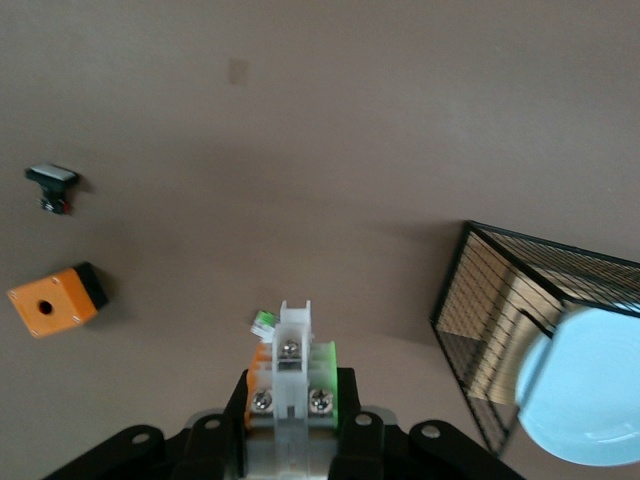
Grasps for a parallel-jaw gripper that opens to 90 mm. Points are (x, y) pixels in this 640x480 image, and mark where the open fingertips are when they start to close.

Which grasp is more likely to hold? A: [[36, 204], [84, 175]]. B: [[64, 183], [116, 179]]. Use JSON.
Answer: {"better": "A", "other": "finger_hits_object"}

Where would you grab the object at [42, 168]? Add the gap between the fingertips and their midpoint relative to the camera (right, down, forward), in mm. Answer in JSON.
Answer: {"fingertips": [[50, 218], [64, 159]], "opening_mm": 89, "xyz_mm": [-361, -75, 522]}

